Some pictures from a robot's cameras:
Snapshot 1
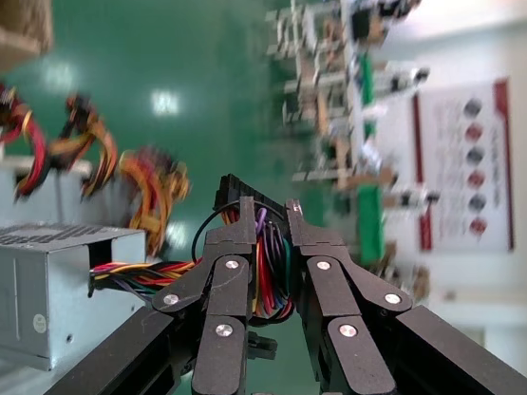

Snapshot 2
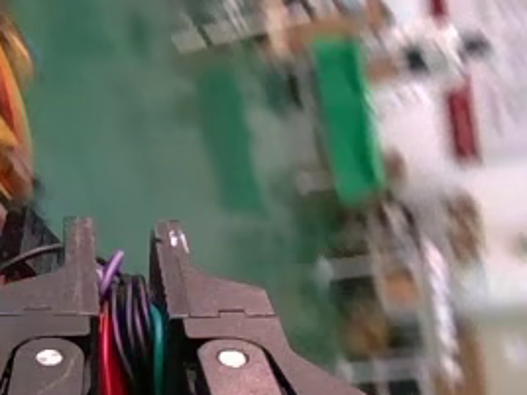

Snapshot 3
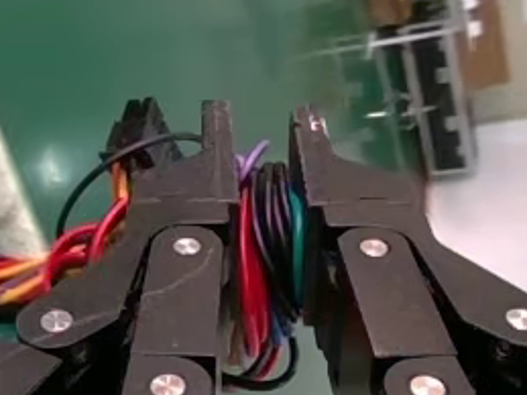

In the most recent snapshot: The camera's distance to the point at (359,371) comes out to 0.11 meters.
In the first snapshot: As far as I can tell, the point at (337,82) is 3.57 meters from the camera.
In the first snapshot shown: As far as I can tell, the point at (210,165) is 2.50 meters from the camera.
